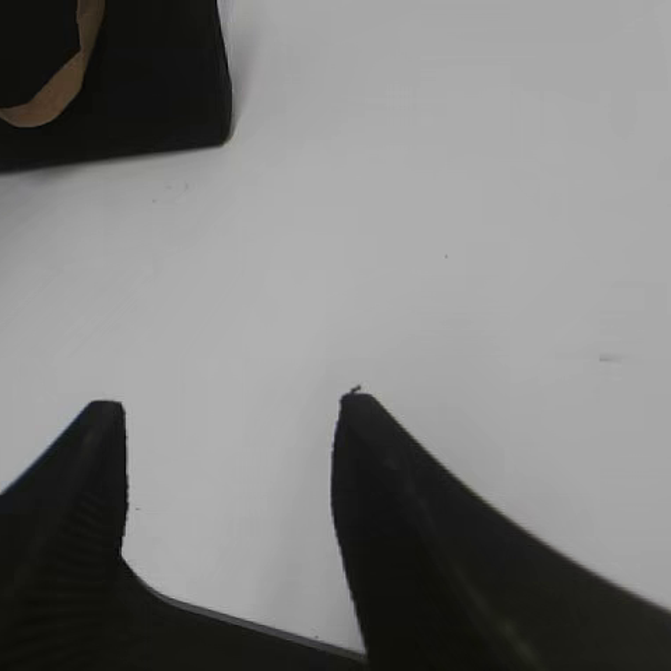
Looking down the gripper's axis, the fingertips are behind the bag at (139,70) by 12.6 in.
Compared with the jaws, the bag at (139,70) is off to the left.
